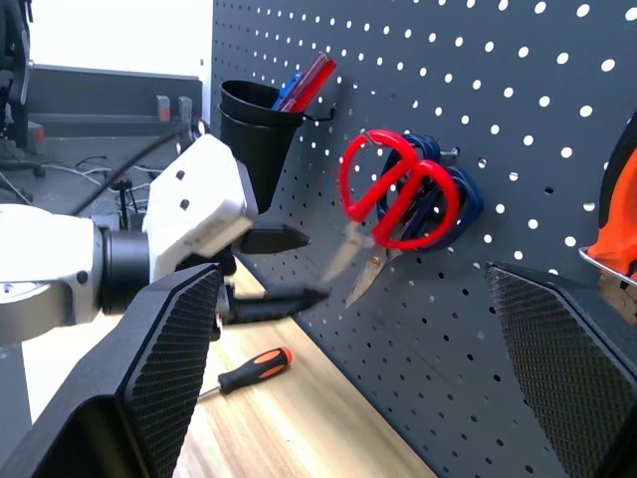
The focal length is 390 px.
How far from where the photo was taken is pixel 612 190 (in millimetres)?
189

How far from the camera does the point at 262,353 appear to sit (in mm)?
459

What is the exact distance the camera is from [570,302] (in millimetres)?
74

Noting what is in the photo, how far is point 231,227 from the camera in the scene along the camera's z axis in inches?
7.38

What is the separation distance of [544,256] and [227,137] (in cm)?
26.5

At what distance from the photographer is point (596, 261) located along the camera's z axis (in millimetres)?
197

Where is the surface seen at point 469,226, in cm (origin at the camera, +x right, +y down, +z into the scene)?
(10.6, -0.8, 26.8)

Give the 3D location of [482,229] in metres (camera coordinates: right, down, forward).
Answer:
(0.112, -0.006, 0.261)

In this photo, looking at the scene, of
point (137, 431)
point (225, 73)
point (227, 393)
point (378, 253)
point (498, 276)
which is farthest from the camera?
point (225, 73)

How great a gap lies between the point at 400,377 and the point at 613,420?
318 millimetres

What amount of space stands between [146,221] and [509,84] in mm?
225

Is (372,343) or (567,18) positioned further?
(372,343)

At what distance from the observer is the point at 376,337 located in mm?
378

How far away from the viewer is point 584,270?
0.217 meters

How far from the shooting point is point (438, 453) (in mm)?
344

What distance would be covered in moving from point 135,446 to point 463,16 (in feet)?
0.930

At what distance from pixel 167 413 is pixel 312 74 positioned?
1.054 feet

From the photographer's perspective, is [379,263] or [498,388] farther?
[379,263]

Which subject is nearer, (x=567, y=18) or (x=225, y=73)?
(x=567, y=18)

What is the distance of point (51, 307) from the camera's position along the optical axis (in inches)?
7.36

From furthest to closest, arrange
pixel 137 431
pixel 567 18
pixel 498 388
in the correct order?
pixel 498 388 > pixel 567 18 > pixel 137 431

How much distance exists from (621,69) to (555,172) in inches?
2.20

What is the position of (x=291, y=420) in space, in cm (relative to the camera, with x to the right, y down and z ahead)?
(-2.2, 17.8, 38.3)
